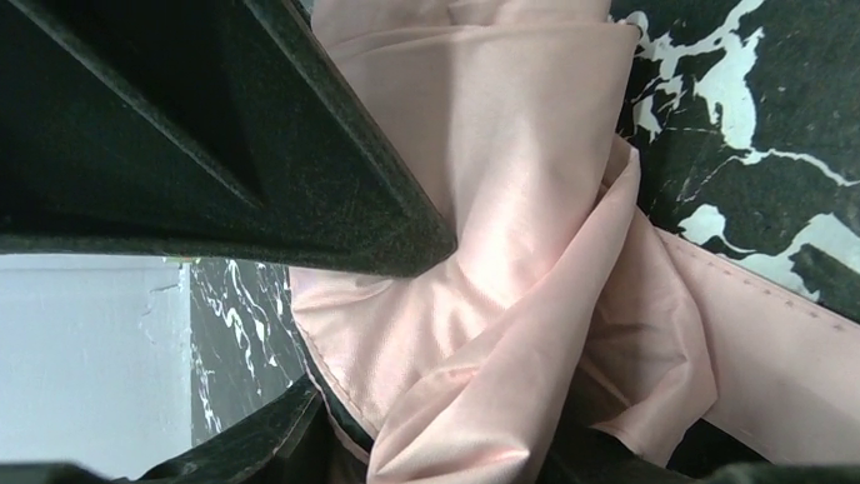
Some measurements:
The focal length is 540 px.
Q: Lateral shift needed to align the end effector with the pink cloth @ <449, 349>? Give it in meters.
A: Roughly 0.007 m to the right for the pink cloth @ <449, 349>.
